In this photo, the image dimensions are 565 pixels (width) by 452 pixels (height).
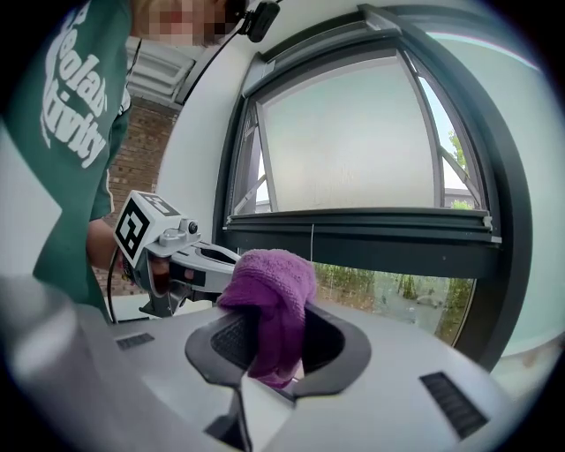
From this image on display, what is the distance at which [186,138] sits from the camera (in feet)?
1.359

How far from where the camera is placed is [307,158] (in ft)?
1.723

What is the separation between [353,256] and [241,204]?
0.515 meters

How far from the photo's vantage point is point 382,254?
0.232m

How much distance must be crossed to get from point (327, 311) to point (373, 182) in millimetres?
459

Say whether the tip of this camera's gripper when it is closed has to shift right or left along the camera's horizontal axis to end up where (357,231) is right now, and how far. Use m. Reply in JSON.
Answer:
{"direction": "right", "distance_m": 0.163}

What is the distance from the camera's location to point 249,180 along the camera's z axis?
0.640 meters

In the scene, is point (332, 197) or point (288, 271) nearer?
point (288, 271)

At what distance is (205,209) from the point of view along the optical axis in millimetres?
516

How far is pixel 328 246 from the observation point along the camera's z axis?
30.1 cm

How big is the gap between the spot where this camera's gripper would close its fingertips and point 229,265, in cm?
7.3

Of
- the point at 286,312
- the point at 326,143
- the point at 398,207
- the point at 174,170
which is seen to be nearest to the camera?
the point at 286,312

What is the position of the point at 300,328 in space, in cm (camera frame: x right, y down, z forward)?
(1.1, 6.0, 6.9)

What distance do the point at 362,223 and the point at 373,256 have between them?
73 mm

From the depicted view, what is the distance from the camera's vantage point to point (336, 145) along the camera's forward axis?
1.459ft

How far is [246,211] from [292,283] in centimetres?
59.5

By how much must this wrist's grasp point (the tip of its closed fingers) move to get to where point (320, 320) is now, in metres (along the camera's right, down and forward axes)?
(0.029, -0.001, -0.041)

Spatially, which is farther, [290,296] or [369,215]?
[369,215]

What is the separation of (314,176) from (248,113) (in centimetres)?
51.5

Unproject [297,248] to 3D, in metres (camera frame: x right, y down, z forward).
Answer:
(0.041, 0.050, 0.352)

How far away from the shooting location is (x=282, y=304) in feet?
0.239

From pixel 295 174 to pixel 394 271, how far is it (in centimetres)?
50.9

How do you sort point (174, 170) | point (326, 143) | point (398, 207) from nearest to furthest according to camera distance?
point (398, 207) → point (174, 170) → point (326, 143)

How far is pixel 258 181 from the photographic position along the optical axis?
0.679 meters

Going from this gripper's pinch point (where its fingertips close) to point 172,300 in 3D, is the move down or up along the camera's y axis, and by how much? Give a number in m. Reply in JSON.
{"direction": "down", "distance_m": 0.044}

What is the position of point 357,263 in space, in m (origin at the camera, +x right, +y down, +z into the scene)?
(0.164, 0.073, 0.261)
